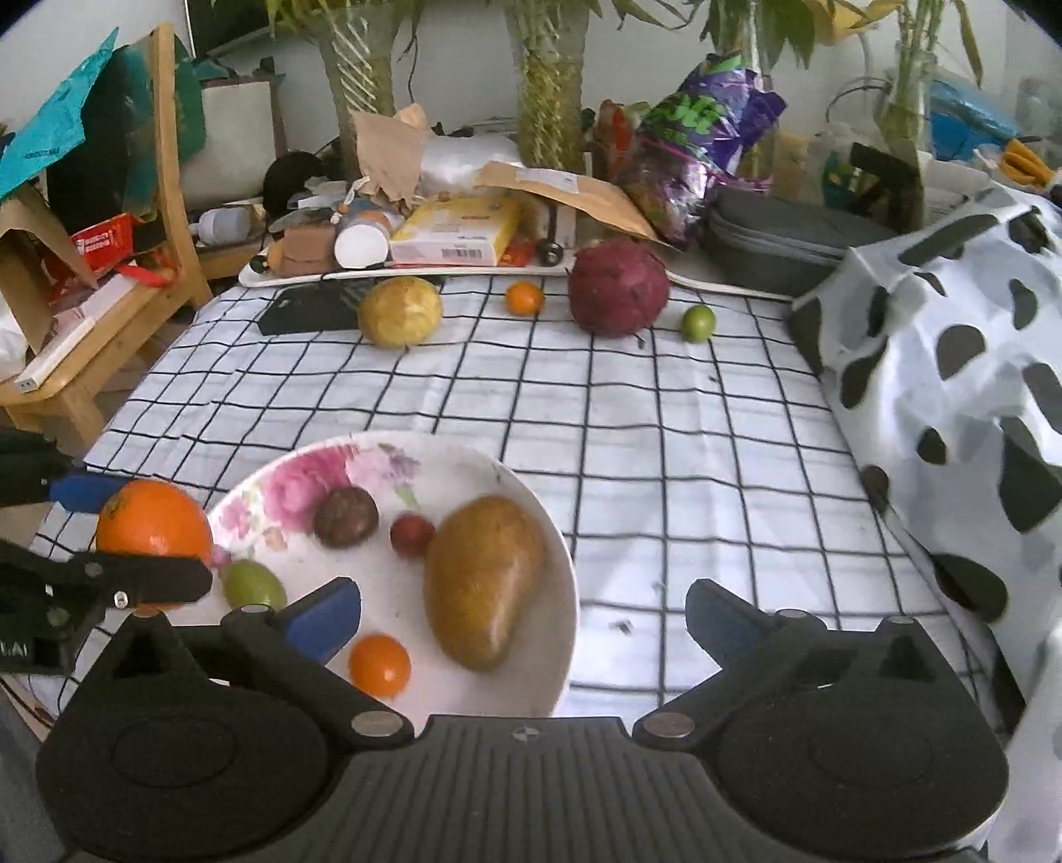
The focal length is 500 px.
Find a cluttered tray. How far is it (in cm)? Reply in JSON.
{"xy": [464, 269], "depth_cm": 41.7}
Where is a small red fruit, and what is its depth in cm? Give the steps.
Location: (411, 535)
Edges: (401, 556), (419, 514)
Span in pixels = √((419 - 401)² + (556 - 514)²) = 46 px
Real span ≈ 2.2 cm
Depth = focal length · real span / span in pixels = 500 · 2.2 / 46 = 23.9 cm
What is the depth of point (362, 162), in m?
0.411
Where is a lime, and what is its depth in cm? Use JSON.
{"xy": [698, 324], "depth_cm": 34.7}
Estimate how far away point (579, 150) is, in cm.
47.6
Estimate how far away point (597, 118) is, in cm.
70.9
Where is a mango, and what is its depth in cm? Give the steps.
Location: (484, 578)
Edges: (441, 647), (515, 503)
Span in pixels = √((515 - 441)² + (647 - 503)²) = 162 px
Real span ≈ 6.8 cm
Depth = focal length · real span / span in pixels = 500 · 6.8 / 162 = 21.0 cm
